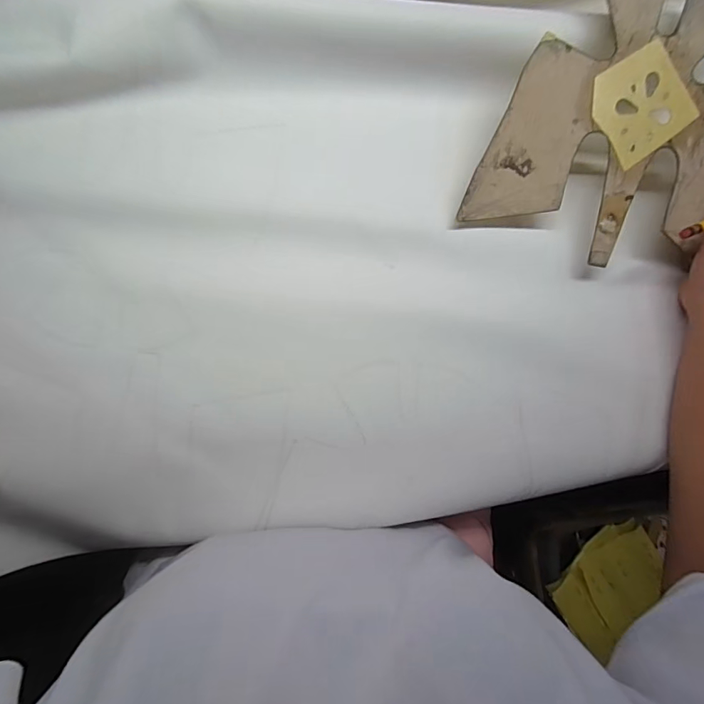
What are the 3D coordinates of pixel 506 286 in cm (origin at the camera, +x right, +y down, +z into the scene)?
(13.3, -5.6, 36.3)

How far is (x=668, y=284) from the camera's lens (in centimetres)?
35.6

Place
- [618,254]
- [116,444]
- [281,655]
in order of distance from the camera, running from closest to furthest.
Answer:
[281,655], [116,444], [618,254]

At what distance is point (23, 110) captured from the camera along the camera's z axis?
314 millimetres

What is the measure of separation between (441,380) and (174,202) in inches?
10.16

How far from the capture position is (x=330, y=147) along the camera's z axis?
0.34 m

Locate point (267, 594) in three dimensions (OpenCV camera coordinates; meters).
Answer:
(-0.049, 0.141, 0.245)

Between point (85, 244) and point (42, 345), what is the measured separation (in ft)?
0.27

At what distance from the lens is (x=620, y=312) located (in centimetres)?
36.2

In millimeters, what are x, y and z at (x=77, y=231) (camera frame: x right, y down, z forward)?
(-210, -92, 326)

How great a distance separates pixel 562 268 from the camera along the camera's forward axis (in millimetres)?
371

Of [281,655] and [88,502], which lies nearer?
[281,655]

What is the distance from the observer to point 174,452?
1.070 feet

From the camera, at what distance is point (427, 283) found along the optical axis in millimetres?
354

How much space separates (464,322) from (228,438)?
0.702 ft

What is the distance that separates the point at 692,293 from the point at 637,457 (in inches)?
5.71

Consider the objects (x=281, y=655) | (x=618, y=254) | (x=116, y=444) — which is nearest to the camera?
(x=281, y=655)

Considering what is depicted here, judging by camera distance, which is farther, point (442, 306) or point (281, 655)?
point (442, 306)

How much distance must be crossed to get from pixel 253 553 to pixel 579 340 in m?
0.31

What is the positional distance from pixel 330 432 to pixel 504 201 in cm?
23.5

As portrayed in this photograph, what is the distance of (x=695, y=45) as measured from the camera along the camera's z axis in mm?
316

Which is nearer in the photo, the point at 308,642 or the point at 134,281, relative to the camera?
the point at 308,642

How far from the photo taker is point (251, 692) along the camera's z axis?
0.19 m
